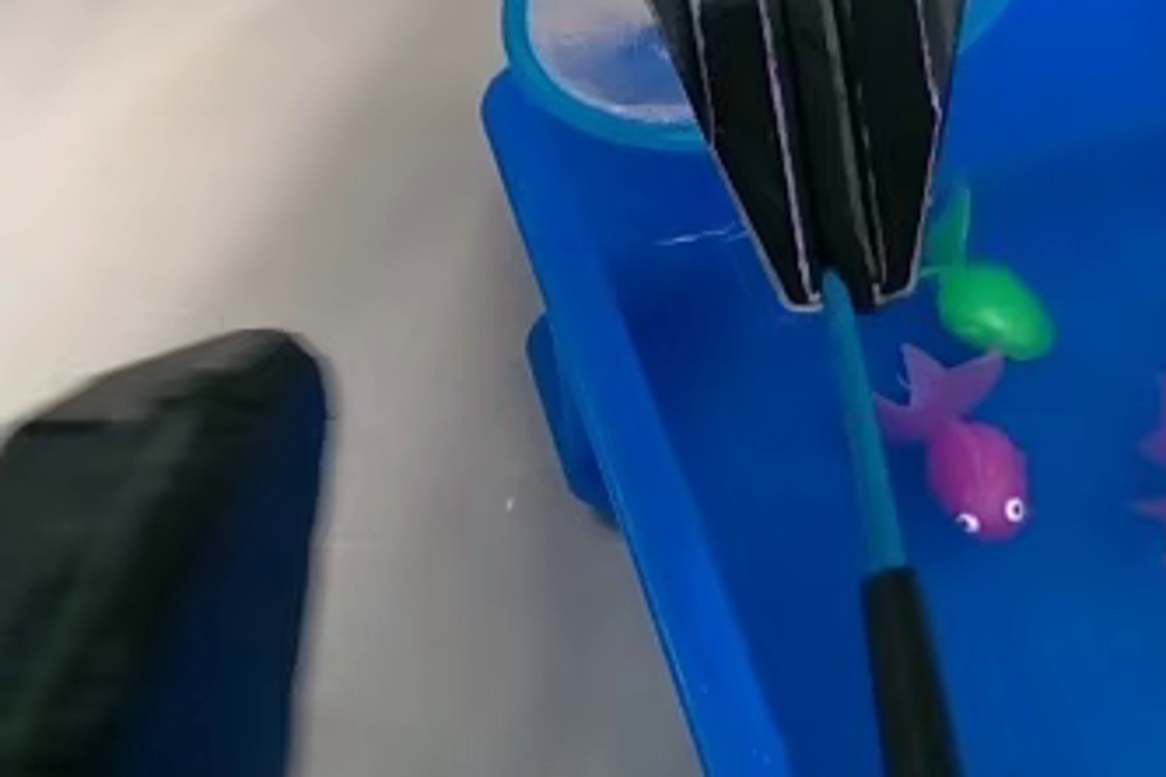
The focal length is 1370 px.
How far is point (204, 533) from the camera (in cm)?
6.8
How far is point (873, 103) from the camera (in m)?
0.12
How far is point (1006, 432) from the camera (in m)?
0.26
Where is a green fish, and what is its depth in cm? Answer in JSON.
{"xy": [989, 306], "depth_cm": 26.3}
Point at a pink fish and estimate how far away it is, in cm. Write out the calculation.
Pixel: (978, 474)
Edge pixels: (935, 363), (973, 533)
Apparent span = sqrt((973 - 935)**2 + (533 - 363)**2) = 174 px
Actual span ~ 3.4 cm
Distance = focal length * actual span / apparent span = 1370 * 3.4 / 174 = 26.8 cm
